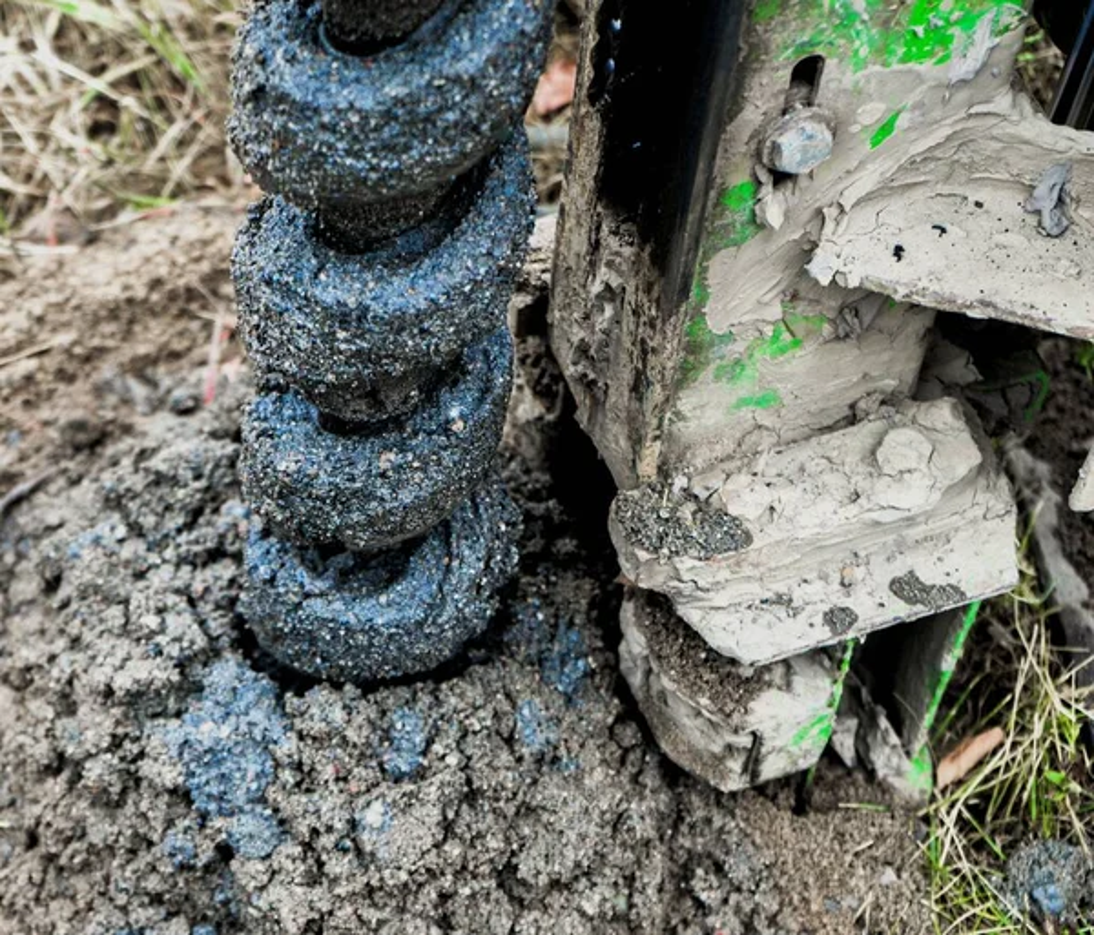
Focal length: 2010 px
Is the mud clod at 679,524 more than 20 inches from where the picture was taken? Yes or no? yes
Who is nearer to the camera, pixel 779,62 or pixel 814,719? pixel 779,62
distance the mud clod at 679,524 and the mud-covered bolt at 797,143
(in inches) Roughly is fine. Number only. 7
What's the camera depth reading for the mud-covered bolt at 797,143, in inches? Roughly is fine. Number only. 31
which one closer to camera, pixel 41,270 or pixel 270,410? pixel 270,410
